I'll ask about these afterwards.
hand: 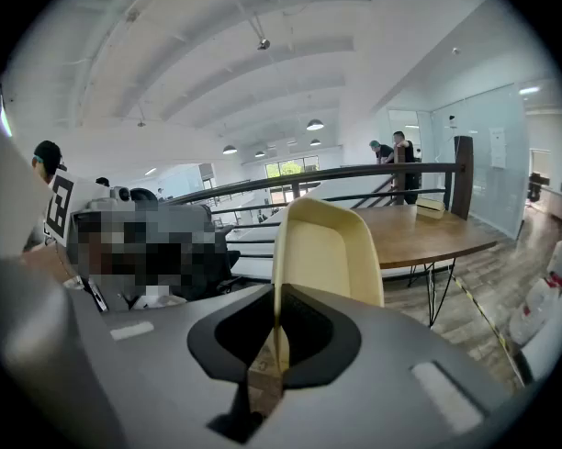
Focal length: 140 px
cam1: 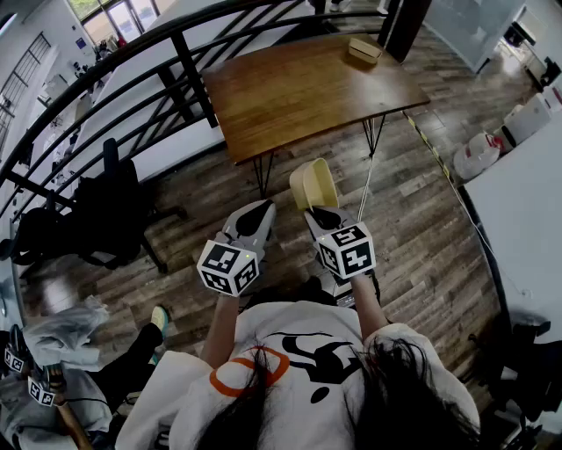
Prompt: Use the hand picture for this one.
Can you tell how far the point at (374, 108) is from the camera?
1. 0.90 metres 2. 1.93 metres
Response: 2.

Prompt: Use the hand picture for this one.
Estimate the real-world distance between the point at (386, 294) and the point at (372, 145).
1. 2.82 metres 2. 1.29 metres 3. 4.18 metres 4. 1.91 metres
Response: 1.

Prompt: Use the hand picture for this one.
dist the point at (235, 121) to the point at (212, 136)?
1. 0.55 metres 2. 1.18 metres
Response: 2.

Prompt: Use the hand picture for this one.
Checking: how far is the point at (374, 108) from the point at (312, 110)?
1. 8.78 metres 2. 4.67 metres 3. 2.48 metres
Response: 3.

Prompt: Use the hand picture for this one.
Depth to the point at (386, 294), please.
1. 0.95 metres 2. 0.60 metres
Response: 1.

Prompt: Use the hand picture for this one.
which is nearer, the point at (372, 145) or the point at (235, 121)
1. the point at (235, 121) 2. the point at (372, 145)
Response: 2.

